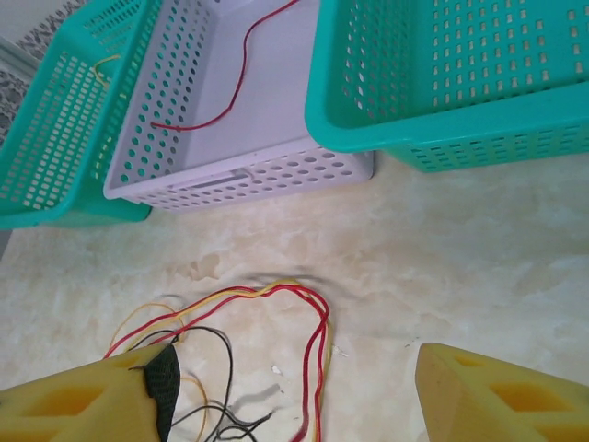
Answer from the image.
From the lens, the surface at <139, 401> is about 7 cm away.
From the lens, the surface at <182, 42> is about 45 cm away.
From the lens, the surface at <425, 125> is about 16 cm away.
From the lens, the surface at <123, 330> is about 39 cm away.
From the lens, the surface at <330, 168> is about 27 cm away.
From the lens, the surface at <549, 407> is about 7 cm away.
